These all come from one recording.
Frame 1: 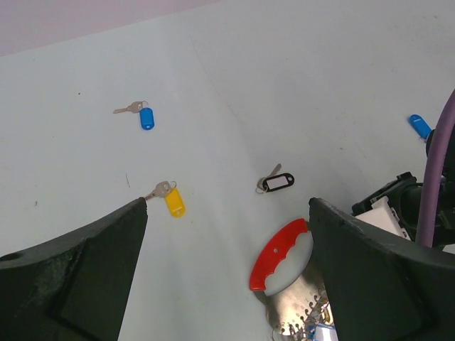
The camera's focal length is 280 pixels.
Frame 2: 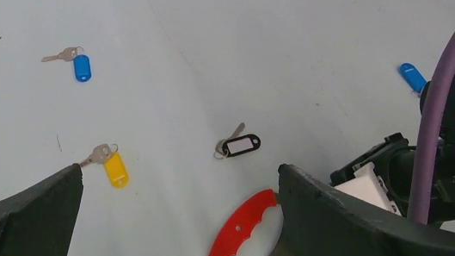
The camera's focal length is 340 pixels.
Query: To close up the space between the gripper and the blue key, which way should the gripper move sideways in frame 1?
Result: Right.
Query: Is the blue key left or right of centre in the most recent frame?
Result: Right.
